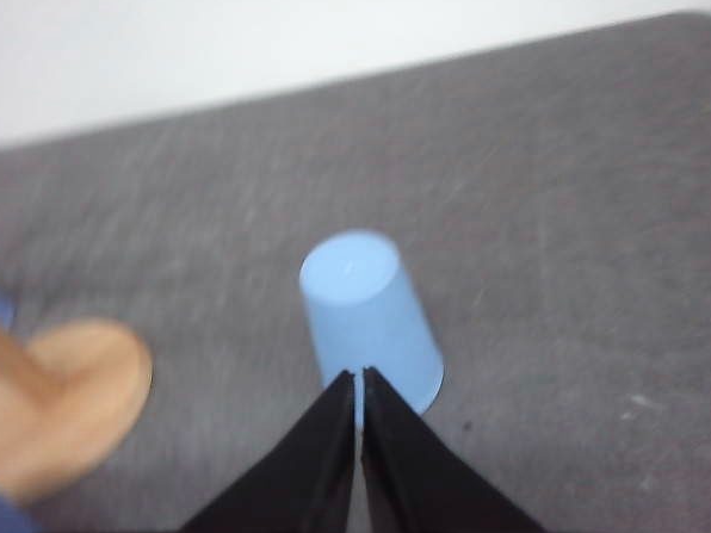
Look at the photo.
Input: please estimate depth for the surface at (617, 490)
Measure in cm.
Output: Around 29.6 cm.
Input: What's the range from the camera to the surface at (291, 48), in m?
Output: Maybe 0.723 m.
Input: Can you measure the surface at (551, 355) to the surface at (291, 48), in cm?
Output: 54.9 cm or so.
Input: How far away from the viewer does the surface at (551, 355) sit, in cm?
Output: Estimated at 36.4 cm.
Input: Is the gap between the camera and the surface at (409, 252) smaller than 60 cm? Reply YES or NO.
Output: YES.
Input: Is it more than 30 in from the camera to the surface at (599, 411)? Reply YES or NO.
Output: NO.
